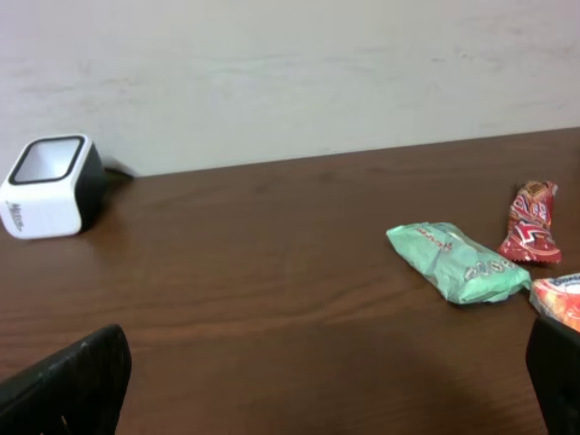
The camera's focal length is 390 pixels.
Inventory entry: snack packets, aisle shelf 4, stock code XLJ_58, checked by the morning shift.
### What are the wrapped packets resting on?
They are resting on a brown wooden table.

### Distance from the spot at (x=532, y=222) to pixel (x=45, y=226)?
~52.0 cm

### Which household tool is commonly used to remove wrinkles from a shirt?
A clothes iron

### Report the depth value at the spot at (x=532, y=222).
~35.8 cm

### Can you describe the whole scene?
A dark brown wooden table stands against a pale wall. A white and black boxy device sits at the left, and three wrapped packets, one mint green, one red and one partly cut off, lie toward the right. Black gripper fingers show at the lower corners.

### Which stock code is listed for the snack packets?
The stock code is XLJ_58.

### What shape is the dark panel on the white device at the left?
It is a square with rounded corners.

